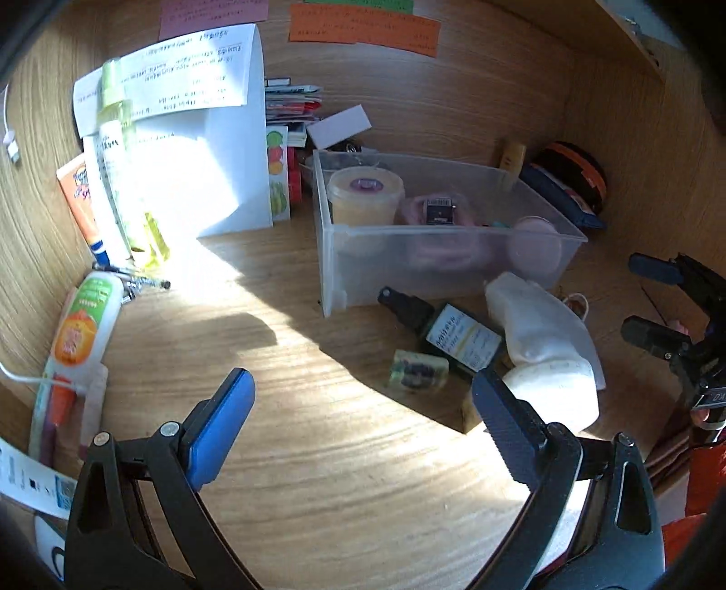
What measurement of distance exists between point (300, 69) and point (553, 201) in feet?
1.390

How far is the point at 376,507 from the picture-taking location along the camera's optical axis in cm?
11.8

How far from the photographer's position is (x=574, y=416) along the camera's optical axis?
0.113m

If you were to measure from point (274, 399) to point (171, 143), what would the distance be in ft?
0.797

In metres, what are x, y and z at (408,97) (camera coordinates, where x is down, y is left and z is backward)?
(-0.287, -0.065, -0.331)

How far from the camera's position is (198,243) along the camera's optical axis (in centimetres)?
26.2

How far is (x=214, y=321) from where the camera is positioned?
0.639 feet

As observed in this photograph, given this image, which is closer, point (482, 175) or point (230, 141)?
point (230, 141)

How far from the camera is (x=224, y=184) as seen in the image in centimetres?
23.9

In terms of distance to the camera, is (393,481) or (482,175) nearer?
(393,481)

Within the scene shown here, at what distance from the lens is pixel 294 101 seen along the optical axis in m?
0.214

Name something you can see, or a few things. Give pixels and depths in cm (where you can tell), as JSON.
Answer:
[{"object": "clear plastic bin", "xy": [435, 253]}, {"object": "pink round case", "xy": [536, 245], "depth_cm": 20.1}, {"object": "white bottle", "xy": [539, 349], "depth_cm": 12.7}, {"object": "white paper bag", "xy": [218, 172], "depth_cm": 22.7}, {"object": "cream lid", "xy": [365, 191], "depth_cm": 21.9}, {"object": "small wrapped block", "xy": [418, 370], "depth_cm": 16.0}]

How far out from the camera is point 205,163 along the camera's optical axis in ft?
0.708

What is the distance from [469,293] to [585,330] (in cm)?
10.9

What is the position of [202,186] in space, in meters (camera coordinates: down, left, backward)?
(-0.108, 0.161, -0.231)

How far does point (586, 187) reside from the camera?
331 millimetres

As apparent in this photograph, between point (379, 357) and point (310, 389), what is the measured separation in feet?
0.171

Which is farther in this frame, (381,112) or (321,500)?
(381,112)
